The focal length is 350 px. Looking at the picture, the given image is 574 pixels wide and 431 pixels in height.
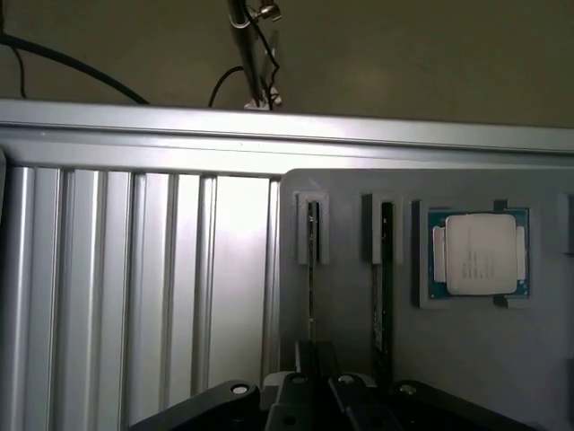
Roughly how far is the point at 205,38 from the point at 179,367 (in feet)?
3.541

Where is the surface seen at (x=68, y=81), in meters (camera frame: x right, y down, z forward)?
(-0.650, -0.412, 1.042)

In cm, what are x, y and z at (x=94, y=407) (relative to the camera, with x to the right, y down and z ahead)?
(-10.7, 10.5, 19.5)

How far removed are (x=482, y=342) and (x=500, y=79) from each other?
116.3 centimetres

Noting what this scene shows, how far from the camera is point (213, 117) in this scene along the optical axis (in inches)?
7.85

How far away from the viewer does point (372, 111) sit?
1.066 metres

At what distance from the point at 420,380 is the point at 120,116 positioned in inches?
8.78

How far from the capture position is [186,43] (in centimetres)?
105.4

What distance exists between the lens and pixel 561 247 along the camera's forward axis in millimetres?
197

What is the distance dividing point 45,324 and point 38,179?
0.266 feet

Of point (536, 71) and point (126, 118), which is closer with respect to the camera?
point (126, 118)

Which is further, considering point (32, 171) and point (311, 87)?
point (311, 87)

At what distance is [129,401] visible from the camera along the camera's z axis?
0.643 feet

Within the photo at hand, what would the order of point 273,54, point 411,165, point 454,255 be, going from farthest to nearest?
1. point 273,54
2. point 411,165
3. point 454,255

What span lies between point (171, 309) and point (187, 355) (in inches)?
1.07

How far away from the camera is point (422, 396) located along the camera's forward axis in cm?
9.7

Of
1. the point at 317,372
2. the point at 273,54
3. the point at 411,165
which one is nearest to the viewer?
the point at 317,372

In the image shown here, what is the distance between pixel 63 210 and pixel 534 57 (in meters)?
1.363

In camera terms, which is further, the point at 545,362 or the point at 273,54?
the point at 273,54

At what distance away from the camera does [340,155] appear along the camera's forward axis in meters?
0.205

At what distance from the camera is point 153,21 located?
1054mm

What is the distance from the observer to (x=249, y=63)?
46.2cm

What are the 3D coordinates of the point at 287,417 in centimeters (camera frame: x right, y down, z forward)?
(0.0, 4.8, 8.6)
